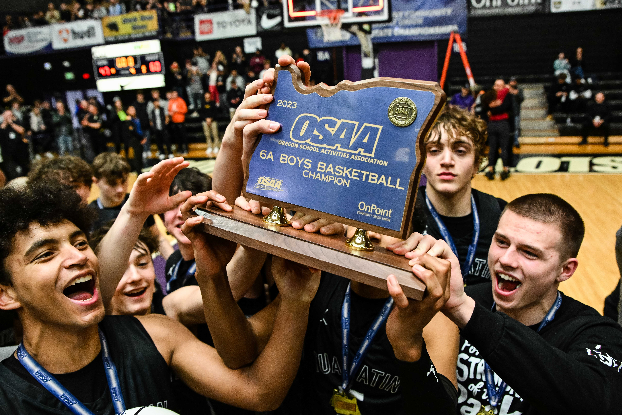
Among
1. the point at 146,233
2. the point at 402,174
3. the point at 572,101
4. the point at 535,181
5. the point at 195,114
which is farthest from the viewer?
the point at 195,114

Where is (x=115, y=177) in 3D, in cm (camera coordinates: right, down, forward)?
(-173, -27, 397)

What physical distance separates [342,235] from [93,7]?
17.7 meters

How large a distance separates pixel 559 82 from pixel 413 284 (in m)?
13.3

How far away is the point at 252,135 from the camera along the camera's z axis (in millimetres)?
1651

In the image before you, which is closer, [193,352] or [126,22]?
[193,352]

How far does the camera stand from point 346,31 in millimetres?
11266

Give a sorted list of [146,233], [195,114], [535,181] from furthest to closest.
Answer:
1. [195,114]
2. [535,181]
3. [146,233]

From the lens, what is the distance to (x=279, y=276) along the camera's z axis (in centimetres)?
164

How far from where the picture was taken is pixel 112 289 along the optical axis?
1913mm

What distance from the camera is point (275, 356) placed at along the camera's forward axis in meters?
1.65

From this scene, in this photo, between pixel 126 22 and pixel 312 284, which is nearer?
pixel 312 284

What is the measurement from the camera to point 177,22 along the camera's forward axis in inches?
607

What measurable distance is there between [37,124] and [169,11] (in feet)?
19.1

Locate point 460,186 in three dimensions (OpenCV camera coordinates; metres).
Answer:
(0.88, -0.13, 2.64)

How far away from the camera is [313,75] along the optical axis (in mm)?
13273

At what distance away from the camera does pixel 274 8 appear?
13609mm

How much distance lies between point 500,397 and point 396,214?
3.09 feet

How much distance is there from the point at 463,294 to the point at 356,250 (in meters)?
0.37

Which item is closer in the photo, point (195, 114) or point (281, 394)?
point (281, 394)

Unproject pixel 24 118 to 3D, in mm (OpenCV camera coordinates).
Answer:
(-9047, -2804, 14094)

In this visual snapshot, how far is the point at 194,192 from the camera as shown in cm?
269

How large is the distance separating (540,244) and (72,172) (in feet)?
11.3
